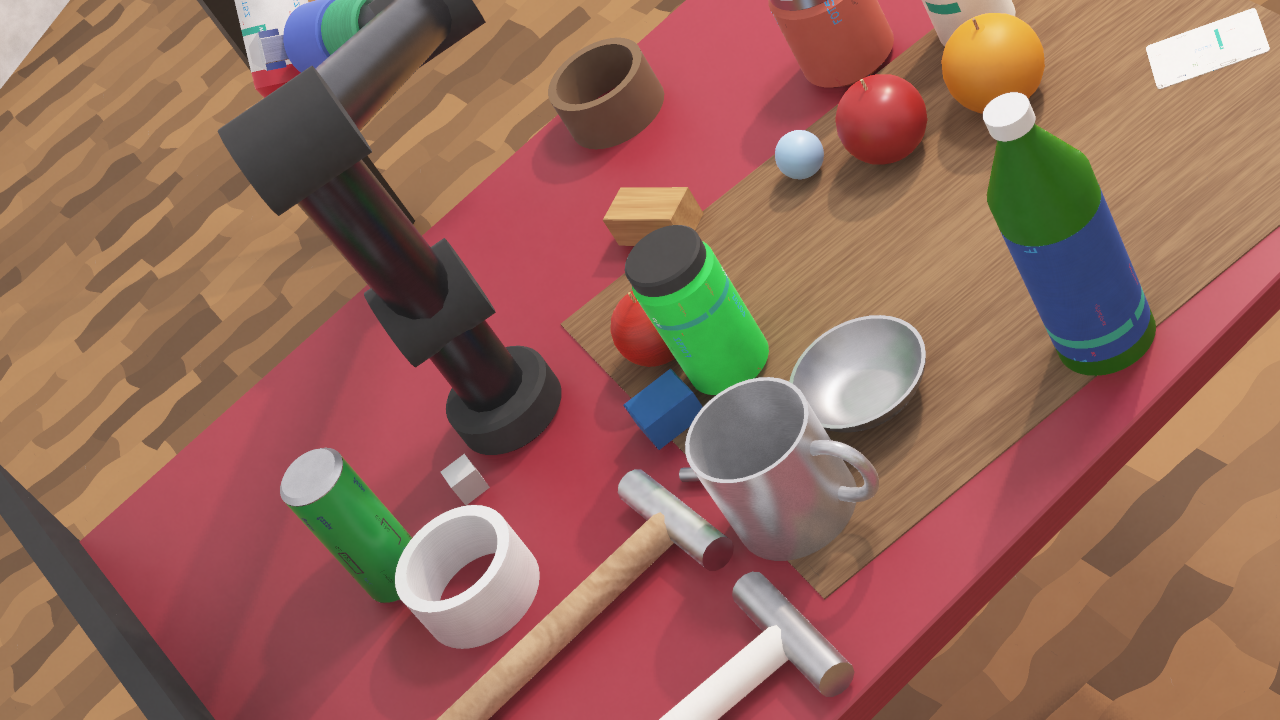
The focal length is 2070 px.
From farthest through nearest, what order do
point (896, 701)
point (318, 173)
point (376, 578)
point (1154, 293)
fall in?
point (896, 701)
point (376, 578)
point (1154, 293)
point (318, 173)

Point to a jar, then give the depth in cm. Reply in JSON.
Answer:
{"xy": [696, 309], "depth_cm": 149.5}

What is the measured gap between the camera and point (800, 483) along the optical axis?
1382mm

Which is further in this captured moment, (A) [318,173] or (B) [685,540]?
(B) [685,540]

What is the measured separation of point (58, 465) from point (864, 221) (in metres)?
1.75

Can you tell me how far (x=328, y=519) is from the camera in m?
1.50

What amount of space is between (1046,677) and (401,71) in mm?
921

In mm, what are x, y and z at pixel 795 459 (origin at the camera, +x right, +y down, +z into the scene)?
(103, 66, 1370)

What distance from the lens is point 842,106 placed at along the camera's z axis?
1629mm

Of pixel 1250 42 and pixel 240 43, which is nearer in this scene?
pixel 1250 42

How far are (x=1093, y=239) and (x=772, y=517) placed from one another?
0.920 ft

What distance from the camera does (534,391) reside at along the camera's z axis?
161.3 cm

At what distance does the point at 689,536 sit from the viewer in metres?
1.45

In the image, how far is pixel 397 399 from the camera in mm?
1738

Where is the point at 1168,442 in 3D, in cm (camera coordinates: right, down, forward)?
(55.1, 8.6, 215.5)

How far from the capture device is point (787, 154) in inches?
65.46

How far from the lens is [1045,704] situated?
2013 mm

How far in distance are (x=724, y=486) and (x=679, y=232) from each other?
220 mm
